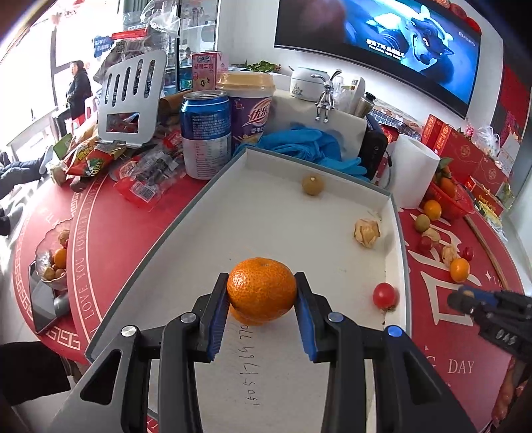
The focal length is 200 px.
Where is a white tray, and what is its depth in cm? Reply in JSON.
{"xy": [253, 209], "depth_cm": 22.5}
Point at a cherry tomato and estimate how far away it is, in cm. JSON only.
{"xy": [385, 295], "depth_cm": 14.5}
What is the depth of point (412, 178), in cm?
23.2
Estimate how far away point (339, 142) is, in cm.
27.2
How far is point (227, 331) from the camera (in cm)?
13.5
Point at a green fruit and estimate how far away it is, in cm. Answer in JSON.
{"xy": [422, 224], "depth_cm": 22.3}
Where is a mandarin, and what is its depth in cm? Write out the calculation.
Location: (261, 286)
Edges: (228, 296), (296, 284)
Size in the image = √((296 - 228)² + (296 - 284)²) = 69 px
Real size ≈ 3.5 cm
Depth = focal length × real size / size in the image = 200 × 3.5 / 69 = 10.1 cm
